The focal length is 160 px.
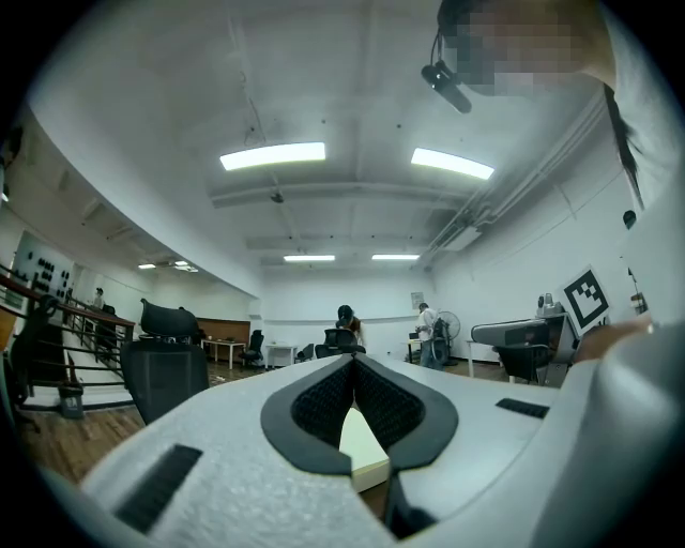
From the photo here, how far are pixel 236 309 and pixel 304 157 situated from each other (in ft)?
15.92

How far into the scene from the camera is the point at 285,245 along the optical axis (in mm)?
4001

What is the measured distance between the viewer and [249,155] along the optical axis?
134.2cm

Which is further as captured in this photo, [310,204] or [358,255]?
[358,255]

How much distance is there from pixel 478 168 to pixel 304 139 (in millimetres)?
2416

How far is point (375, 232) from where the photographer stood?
3937mm

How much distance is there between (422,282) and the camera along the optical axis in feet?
16.85

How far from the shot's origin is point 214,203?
2535 mm

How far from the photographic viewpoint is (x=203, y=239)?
236.2 centimetres

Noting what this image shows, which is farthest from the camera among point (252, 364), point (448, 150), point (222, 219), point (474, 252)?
point (252, 364)

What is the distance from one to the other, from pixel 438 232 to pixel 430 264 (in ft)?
5.07

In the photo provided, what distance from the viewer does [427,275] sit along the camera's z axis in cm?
521.9

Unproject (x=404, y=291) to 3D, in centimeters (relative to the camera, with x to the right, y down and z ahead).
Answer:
(176.1, 58.2, 500.3)

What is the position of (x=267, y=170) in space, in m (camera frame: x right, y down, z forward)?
(-1.380, -1.738, 2.295)

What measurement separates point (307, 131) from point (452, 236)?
3.37m

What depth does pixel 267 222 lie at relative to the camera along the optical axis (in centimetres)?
337.6

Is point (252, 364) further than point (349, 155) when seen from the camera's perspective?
Yes
